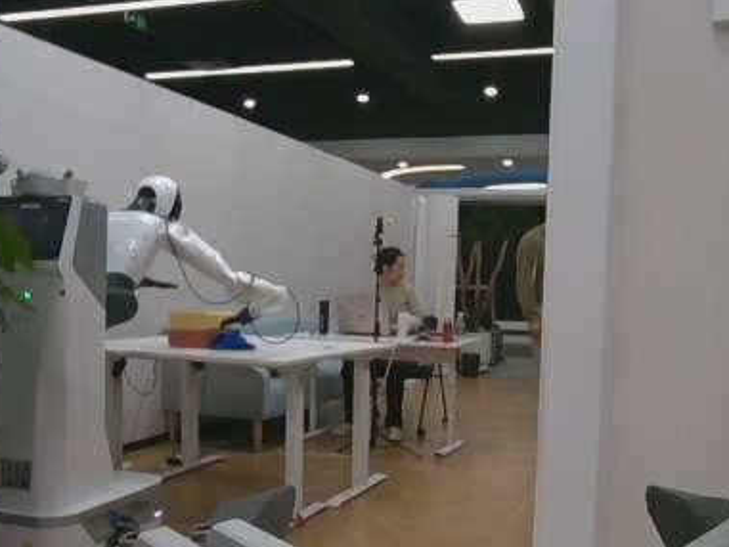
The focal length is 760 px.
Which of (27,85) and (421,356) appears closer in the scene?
(27,85)

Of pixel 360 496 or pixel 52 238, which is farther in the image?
pixel 360 496

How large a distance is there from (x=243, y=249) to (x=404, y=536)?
2.824 meters

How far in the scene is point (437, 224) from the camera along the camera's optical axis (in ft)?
21.190

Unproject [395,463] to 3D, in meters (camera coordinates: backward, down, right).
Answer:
(-4.387, 1.123, 0.180)

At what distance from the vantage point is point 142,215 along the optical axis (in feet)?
9.694

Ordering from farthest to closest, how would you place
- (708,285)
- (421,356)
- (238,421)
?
(238,421)
(421,356)
(708,285)

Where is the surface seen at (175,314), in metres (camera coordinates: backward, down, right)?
(-3.368, 0.183, -0.821)

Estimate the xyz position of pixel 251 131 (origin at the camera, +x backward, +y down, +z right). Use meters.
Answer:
(-5.581, -1.015, -0.800)

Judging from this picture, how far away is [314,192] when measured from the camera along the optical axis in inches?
248.16

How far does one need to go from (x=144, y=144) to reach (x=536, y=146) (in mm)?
3316

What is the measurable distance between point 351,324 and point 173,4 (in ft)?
13.372

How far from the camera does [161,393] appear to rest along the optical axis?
4.666 m

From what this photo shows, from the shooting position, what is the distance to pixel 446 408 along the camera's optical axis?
5.120m

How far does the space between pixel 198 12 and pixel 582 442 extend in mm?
7682

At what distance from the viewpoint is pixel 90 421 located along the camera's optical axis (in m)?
2.553

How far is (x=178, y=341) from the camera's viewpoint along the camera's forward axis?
10.881 ft

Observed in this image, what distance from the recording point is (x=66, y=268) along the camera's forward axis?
244.9 centimetres

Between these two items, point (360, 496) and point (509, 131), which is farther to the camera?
point (509, 131)

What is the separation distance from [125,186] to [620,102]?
4130 millimetres

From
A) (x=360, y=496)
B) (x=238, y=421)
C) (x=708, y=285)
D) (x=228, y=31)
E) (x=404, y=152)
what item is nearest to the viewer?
(x=708, y=285)

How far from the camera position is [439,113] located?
7.103m

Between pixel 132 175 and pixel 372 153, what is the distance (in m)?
2.814
